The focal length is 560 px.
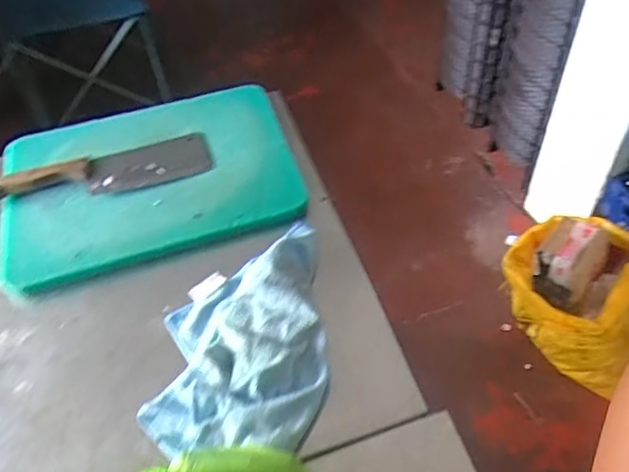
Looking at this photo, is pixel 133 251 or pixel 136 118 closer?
pixel 133 251

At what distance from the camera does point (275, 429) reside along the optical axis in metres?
0.559

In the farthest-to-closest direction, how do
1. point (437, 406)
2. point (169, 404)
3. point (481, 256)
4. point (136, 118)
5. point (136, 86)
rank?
point (136, 86)
point (481, 256)
point (437, 406)
point (136, 118)
point (169, 404)

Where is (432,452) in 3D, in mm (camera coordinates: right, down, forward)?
(114, 208, 530)

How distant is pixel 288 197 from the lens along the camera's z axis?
75.7cm

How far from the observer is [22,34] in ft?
6.144

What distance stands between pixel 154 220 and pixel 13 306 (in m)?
0.191

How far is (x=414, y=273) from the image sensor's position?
66.48 inches

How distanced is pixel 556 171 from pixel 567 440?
872 millimetres

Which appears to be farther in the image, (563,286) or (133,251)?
(563,286)

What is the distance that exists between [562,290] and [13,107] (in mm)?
1902

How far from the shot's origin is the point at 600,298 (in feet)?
4.023

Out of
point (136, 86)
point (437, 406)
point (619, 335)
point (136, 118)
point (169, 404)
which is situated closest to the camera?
point (169, 404)

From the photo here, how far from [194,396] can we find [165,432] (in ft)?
0.160

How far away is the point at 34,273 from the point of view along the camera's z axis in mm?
713

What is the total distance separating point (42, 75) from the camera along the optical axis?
78.28 inches

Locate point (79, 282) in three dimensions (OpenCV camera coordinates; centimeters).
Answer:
(-28.8, 5.7, 71.2)

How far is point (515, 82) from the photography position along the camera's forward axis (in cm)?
161.4

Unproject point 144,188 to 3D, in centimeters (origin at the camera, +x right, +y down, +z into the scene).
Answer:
(-23.2, -6.5, 78.4)

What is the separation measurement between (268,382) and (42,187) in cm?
43.4

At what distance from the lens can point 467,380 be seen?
58.51 inches

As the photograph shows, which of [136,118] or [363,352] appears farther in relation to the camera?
[136,118]

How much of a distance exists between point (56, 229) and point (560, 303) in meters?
1.018
